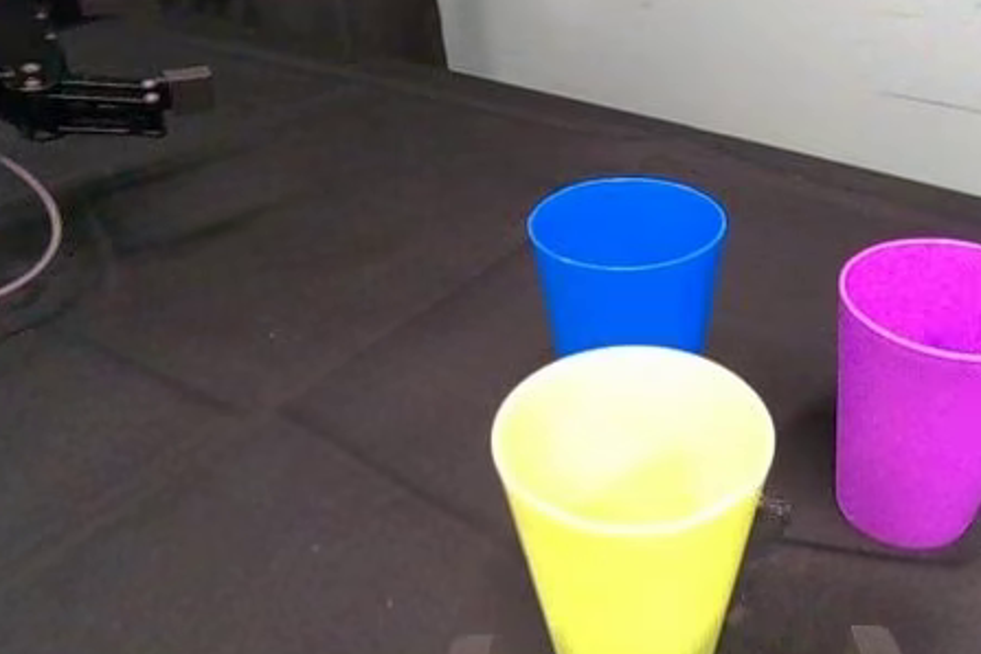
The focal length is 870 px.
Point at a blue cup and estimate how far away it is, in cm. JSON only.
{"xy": [624, 246], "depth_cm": 31.6}
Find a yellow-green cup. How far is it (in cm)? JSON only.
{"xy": [630, 450], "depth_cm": 23.5}
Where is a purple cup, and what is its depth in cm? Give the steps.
Location: (955, 330)
Edge pixels: (952, 537), (959, 241)
Span in pixels = √((959 - 952)² + (537 - 241)²) = 296 px
Physical span ≈ 9.1 cm
Distance from the camera = focal length × physical span / span in pixels = 870 × 9.1 / 296 = 26.7 cm
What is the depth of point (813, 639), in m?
0.247
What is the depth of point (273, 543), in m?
0.279
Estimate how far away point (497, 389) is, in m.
0.342
